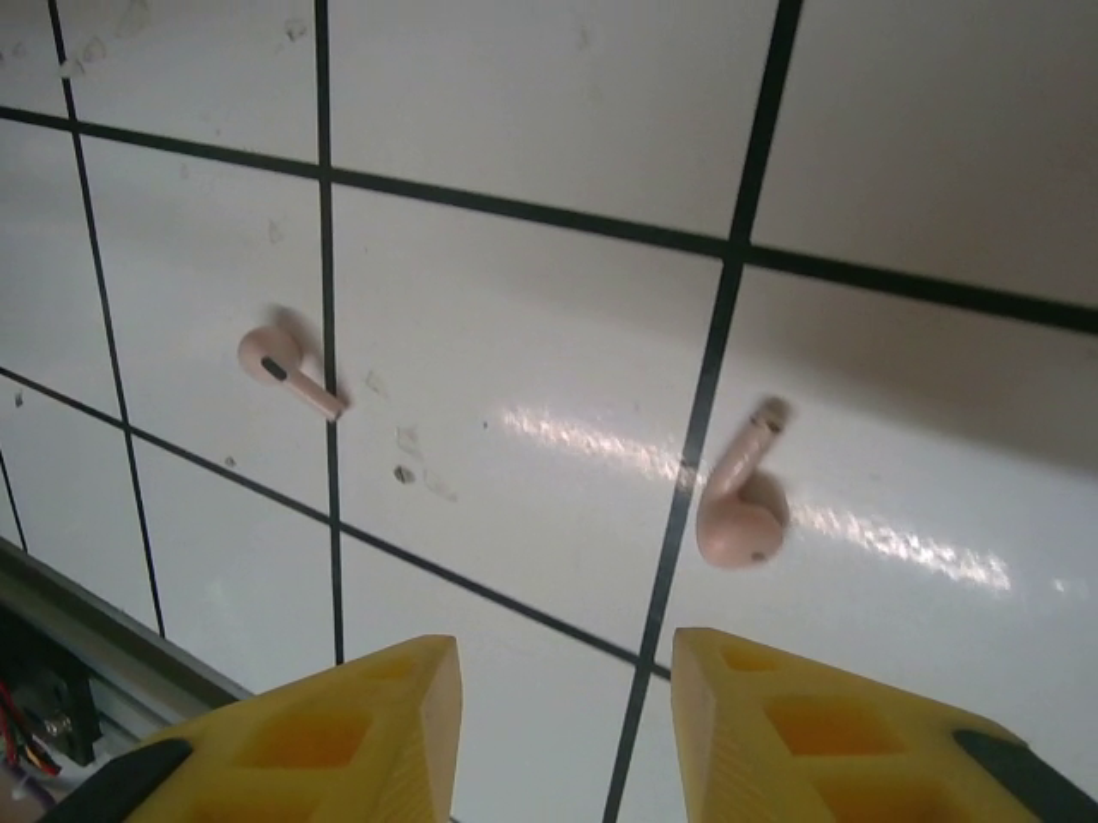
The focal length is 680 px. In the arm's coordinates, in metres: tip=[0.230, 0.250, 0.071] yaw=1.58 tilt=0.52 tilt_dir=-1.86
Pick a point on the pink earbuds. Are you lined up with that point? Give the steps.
Pink earbuds: pixel (742, 511)
Where the gripper would land: (693, 505)
Error right in the image ≈ 0.011 m
Error up in the image ≈ 0.001 m
Image right, in the arm's axes = (cos(yaw), sin(yaw)) = (cos(1.58), sin(1.58)) = (-0.009, 1.000)
Image up, in the arm's axes = (-sin(yaw), cos(yaw)) = (-1.000, -0.009)
Move = error right × image right + error up × image up = 0.011 × (-0.009, 1.000) + 0.001 × (-1.000, -0.009) = (-0.001, 0.011) m
Goal = tip + move = (0.230, 0.250) + (-0.001, 0.011) = (0.229, 0.261) m
Length of the move = √((-0.001)² + 0.011²) = 0.011 m
Lined up (within 0.02 m)? 0.011 < 0.02, so yes
